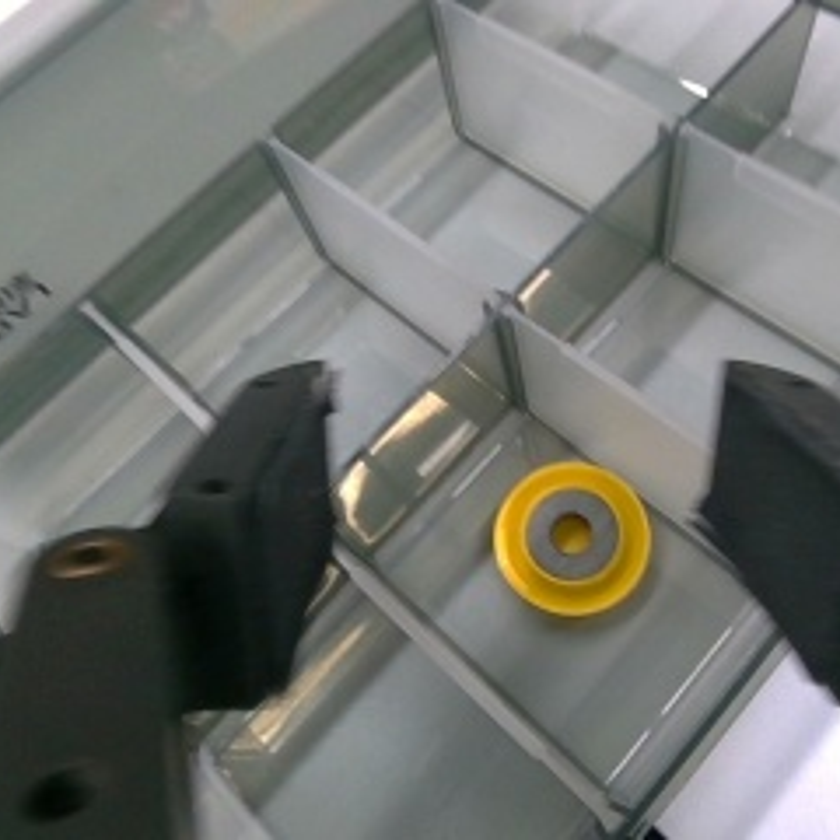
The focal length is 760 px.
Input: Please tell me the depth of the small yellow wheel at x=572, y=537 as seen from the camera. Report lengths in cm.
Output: The small yellow wheel at x=572, y=537 sits 14.8 centimetres from the camera.
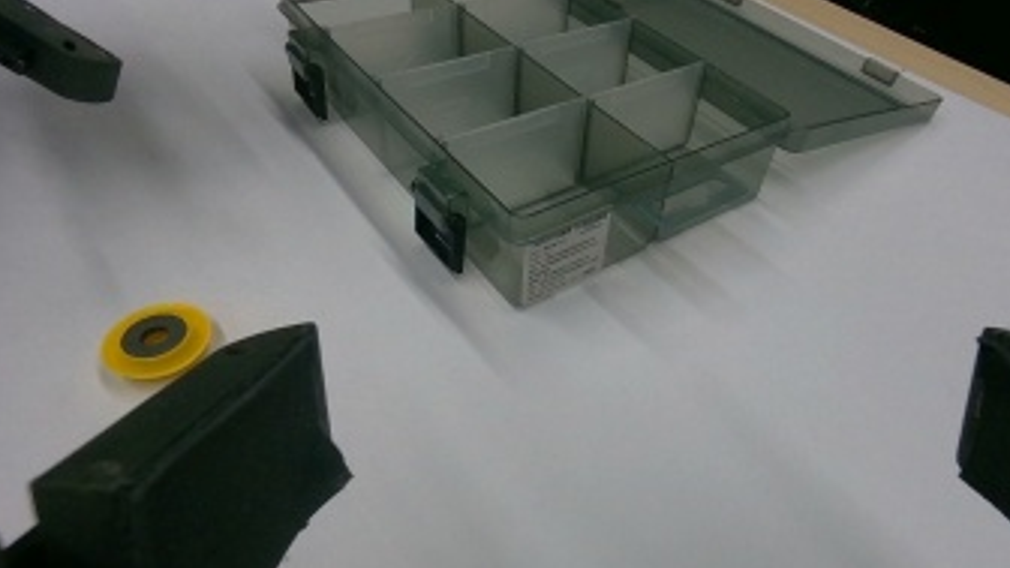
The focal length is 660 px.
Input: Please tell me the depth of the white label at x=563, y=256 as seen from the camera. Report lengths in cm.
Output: The white label at x=563, y=256 sits 21.8 centimetres from the camera.
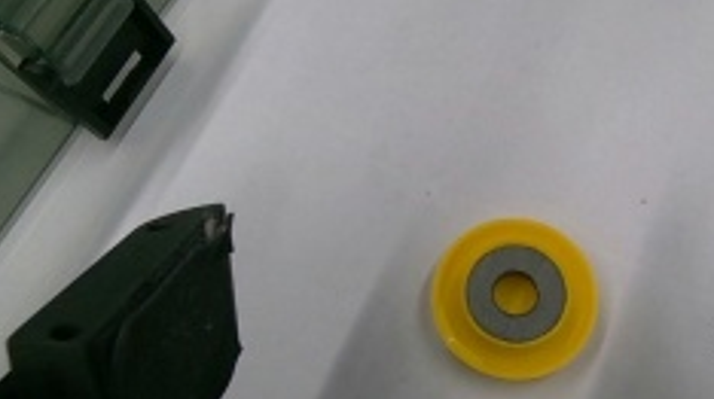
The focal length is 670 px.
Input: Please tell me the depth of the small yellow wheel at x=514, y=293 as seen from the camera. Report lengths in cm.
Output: The small yellow wheel at x=514, y=293 sits 11.9 centimetres from the camera.
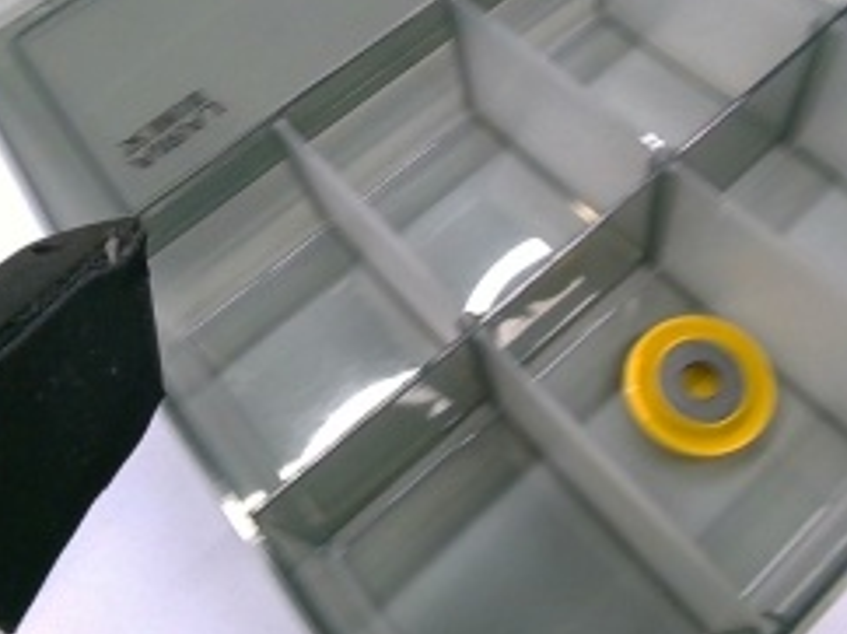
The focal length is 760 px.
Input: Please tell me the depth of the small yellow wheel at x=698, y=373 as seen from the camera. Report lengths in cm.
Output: The small yellow wheel at x=698, y=373 sits 15.9 centimetres from the camera.
